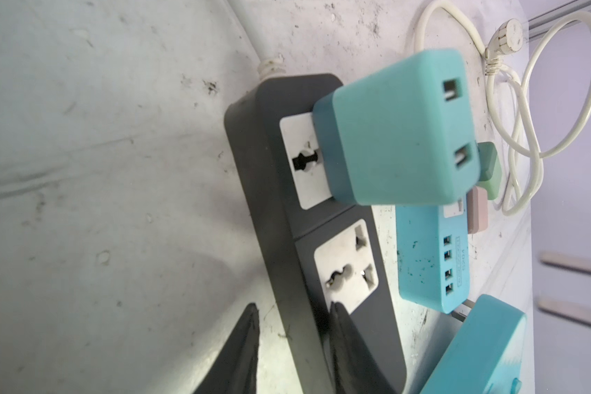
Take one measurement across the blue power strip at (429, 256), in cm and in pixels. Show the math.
True size ≈ 5.4 cm
Opposite edges: (397, 258), (468, 255)
Apparent size = √((468 − 397)² + (258 − 255)²) = 71 px
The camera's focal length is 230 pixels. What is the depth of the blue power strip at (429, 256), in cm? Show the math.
Depth = focal length × true size ÷ apparent size = 230 × 5.4 ÷ 71 = 17.5 cm
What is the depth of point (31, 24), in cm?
7.1
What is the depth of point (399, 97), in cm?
6.4
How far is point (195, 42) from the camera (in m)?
0.099
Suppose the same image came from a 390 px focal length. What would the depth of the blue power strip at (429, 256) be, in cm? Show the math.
Depth = focal length × true size ÷ apparent size = 390 × 5.4 ÷ 71 = 29.7 cm
